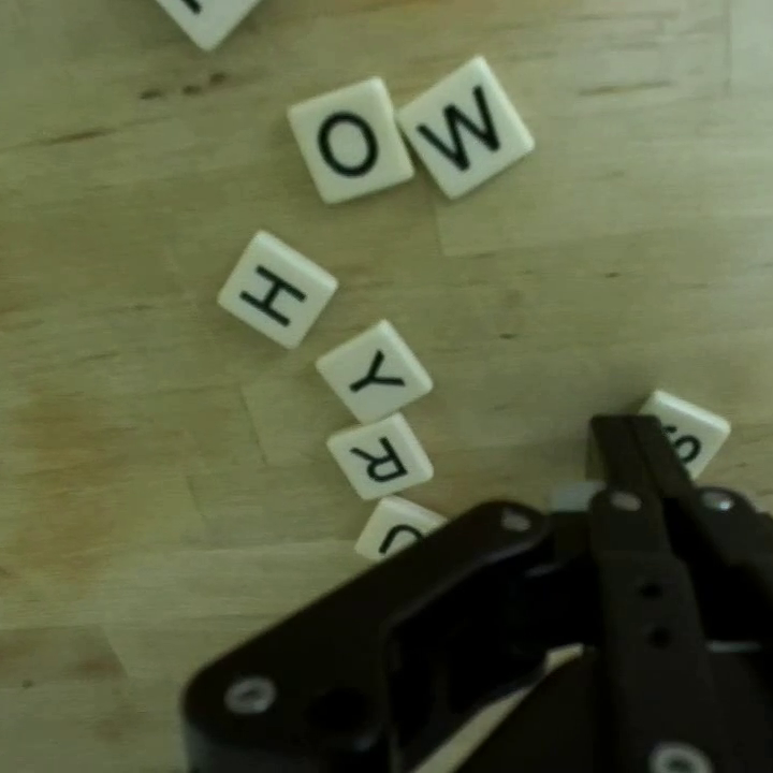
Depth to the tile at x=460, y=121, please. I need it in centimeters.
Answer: 14.1 centimetres
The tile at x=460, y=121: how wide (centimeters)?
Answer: 1.9 centimetres
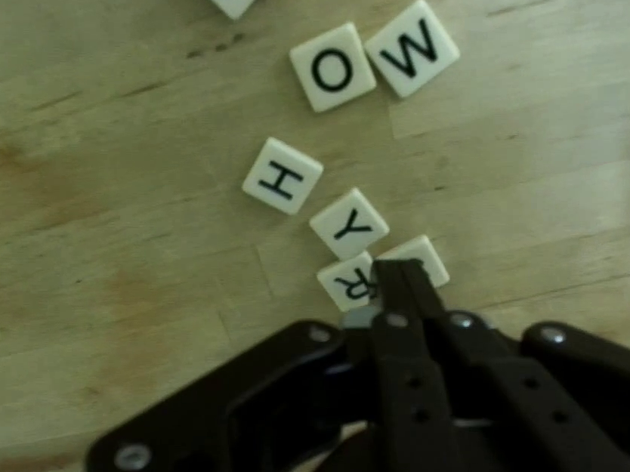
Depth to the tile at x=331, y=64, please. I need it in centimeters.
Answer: 14.9 centimetres
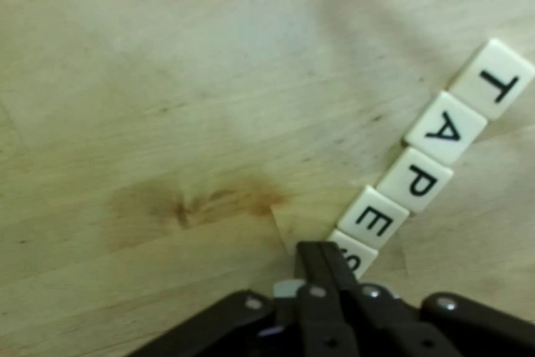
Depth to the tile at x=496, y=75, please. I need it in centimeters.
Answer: 14.1 centimetres
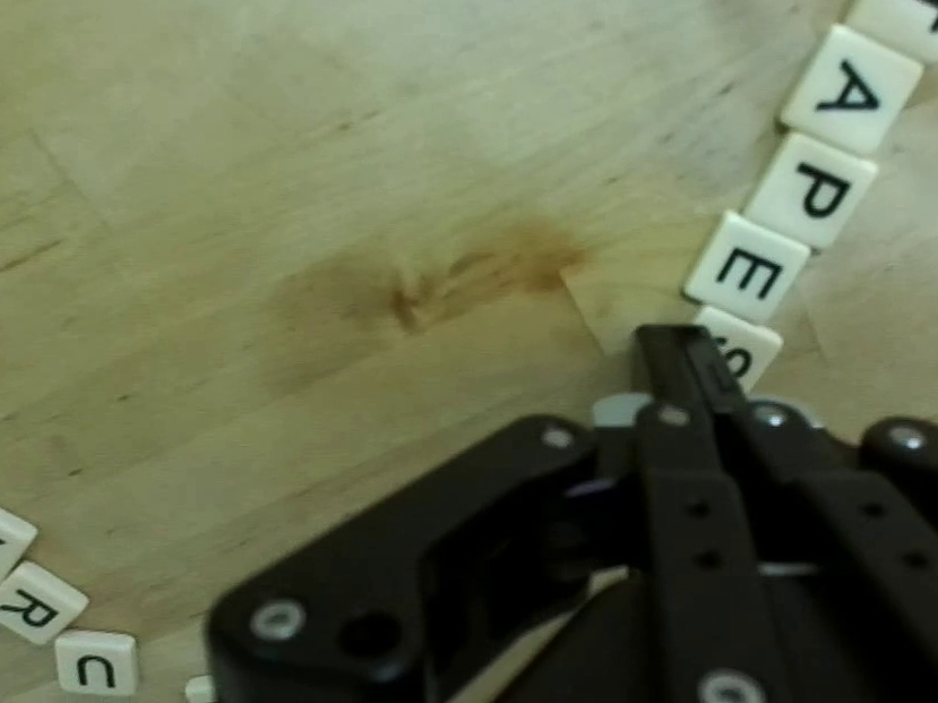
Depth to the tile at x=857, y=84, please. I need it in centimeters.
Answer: 14.9 centimetres
